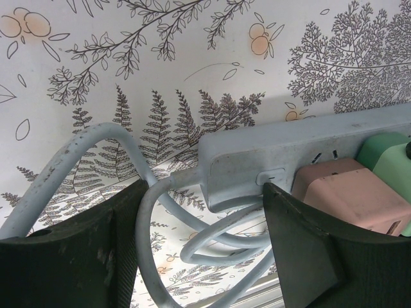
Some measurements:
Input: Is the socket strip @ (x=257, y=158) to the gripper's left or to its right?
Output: Confirmed: right.
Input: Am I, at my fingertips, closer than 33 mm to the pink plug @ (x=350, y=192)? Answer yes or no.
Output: no
